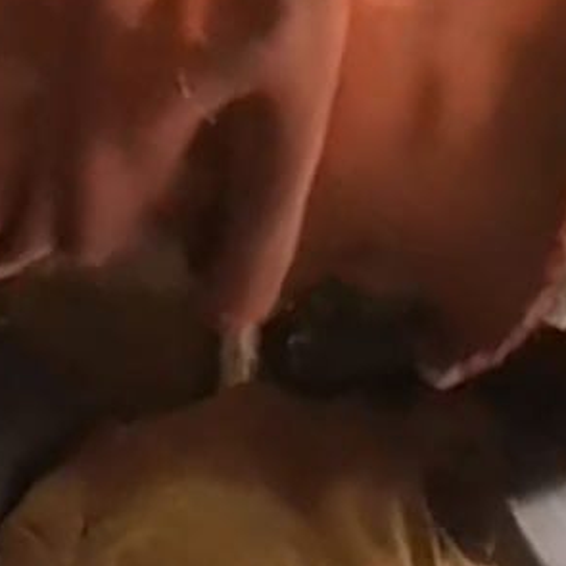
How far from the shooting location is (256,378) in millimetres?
525

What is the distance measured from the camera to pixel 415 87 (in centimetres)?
21.0

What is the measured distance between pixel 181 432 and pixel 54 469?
0.182 feet

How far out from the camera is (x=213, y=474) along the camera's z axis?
511 millimetres

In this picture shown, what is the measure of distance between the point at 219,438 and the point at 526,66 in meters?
0.332

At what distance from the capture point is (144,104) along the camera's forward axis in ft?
0.659

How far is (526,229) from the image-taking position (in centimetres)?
21.2

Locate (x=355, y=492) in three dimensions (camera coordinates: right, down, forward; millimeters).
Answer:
(29, 84, 492)

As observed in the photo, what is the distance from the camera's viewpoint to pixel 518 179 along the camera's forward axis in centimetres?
21.0

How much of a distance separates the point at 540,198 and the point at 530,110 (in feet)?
0.050

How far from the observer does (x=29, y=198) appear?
0.226 meters

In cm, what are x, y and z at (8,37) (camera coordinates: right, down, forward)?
(-4.8, -4.3, 20.9)

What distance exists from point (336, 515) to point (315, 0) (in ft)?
1.070

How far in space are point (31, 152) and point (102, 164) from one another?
16 mm

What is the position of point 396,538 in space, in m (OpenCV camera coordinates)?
(0.045, 0.100, 0.486)

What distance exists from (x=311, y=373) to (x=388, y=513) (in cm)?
6.5

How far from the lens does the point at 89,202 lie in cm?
21.9

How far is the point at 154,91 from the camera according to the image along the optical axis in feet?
0.652
